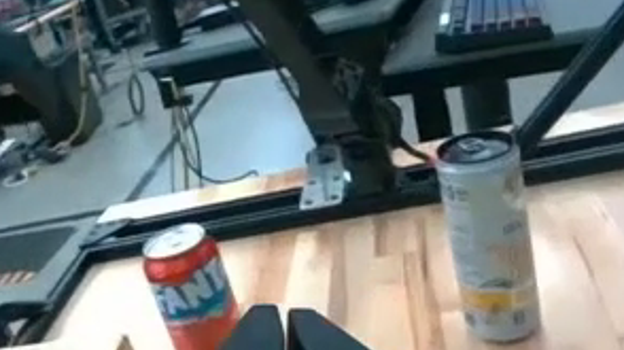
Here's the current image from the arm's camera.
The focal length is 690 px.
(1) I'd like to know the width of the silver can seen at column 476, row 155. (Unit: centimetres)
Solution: About 5.6 cm
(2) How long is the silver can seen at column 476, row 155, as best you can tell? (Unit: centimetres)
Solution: About 16.0 cm
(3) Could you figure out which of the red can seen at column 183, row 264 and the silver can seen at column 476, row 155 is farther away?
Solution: The red can
